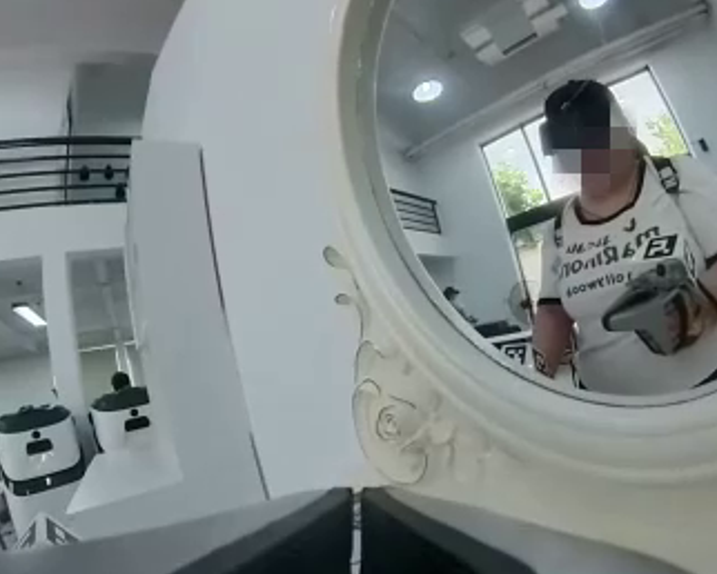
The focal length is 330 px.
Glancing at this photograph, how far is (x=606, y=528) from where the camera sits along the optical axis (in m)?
0.19

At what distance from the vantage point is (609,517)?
0.19 meters

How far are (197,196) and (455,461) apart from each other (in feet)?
3.80

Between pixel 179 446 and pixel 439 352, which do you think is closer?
pixel 439 352

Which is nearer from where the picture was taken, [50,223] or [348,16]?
[348,16]

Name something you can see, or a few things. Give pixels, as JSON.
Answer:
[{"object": "oval mirror", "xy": [620, 121]}]

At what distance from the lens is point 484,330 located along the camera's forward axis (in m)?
0.30

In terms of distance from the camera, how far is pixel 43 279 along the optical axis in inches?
89.89

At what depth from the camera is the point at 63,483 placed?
1.51 meters

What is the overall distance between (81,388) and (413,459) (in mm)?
3144

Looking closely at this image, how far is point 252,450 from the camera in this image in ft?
3.33

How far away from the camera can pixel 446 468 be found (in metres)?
0.31

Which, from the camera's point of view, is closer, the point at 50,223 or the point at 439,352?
the point at 439,352

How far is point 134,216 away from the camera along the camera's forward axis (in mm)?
968

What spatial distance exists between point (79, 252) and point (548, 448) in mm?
3498

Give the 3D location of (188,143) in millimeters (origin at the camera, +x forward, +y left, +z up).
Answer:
(1134, 623, 541)

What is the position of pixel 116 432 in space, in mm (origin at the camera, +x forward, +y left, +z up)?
(1803, 1598, -928)

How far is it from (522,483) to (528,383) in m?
0.09
